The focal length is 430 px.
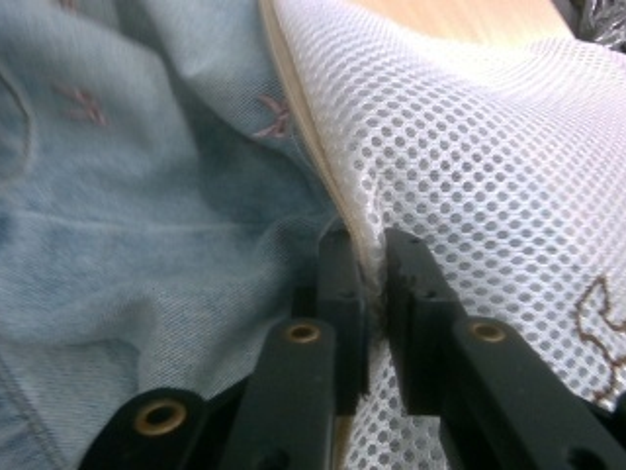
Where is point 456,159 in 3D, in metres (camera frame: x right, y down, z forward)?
(0.038, -0.020, 0.112)

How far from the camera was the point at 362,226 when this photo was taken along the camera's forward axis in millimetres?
98

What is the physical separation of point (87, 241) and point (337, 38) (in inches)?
4.08

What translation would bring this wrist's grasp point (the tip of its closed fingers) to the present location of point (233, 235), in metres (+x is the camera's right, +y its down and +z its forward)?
(-0.045, -0.006, 0.061)

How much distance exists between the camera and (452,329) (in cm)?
6.8

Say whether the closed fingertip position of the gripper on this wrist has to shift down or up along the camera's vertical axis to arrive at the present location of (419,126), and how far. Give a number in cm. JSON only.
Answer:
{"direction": "up", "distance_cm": 3.4}

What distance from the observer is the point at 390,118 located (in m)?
0.105

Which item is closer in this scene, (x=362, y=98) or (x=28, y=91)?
(x=362, y=98)

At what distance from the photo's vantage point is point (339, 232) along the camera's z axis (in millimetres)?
110

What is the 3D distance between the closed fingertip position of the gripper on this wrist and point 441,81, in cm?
5.9

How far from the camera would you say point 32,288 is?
0.141 m

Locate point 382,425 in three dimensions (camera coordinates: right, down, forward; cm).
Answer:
(1.5, 4.1, 9.2)

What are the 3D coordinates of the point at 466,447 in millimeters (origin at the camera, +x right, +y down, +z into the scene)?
(23, 32, 63)

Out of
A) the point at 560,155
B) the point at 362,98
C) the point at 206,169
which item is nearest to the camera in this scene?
the point at 362,98

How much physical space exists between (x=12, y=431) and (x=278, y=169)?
126mm

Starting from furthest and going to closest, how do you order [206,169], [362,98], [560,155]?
[206,169], [560,155], [362,98]

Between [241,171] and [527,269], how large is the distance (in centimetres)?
11.4

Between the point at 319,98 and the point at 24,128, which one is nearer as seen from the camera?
the point at 319,98

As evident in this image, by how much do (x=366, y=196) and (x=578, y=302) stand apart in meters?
0.068

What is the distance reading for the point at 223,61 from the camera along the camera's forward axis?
0.547 feet

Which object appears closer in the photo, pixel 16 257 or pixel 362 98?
pixel 362 98

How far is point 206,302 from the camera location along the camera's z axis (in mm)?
155

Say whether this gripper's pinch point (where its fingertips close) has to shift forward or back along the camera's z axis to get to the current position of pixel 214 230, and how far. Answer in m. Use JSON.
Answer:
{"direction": "forward", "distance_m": 0.060}

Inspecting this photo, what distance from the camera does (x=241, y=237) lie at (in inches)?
6.83

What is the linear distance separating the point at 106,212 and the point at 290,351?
0.383 ft

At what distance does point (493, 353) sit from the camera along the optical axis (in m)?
0.062

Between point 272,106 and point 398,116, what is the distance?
7.4 centimetres
